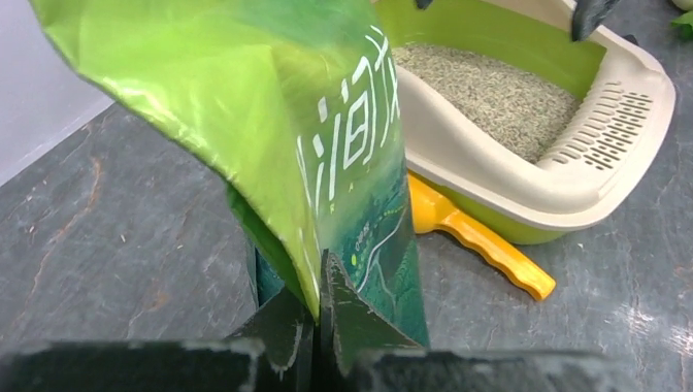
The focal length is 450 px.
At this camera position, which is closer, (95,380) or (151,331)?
(95,380)

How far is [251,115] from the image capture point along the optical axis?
0.263 ft

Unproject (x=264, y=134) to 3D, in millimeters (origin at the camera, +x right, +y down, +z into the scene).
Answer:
(-15, -11, 83)

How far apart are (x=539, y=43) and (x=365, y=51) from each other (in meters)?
0.49

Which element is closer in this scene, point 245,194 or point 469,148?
point 245,194

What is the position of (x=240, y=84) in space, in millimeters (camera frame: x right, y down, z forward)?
(-19, -20, 81)

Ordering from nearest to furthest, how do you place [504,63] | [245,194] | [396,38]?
[245,194] < [504,63] < [396,38]

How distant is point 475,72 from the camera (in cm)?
57.9

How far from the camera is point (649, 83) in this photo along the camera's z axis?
0.46 meters

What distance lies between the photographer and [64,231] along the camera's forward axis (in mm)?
466

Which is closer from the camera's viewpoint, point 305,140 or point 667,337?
point 305,140

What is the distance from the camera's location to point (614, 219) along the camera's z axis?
1.564 feet

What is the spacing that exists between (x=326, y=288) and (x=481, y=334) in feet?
1.10

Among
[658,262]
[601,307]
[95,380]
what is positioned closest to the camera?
[95,380]

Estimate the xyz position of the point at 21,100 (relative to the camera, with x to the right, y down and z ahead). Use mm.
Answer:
(-378, -111, 498)

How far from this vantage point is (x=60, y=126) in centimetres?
54.9

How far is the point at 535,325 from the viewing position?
1.338 feet

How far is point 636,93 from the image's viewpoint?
455 millimetres

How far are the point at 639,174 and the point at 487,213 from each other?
0.447 ft

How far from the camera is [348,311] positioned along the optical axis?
9.5 centimetres

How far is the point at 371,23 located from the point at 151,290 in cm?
37.5

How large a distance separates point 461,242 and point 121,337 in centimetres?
34.1

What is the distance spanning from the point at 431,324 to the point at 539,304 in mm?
104
